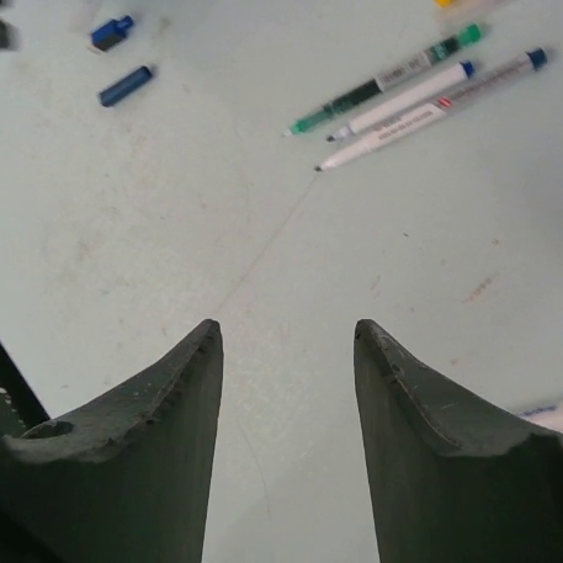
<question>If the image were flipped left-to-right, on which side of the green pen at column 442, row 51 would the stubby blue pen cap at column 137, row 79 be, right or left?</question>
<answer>right</answer>
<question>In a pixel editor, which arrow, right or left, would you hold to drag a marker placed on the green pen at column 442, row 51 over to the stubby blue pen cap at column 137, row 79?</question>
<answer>left</answer>
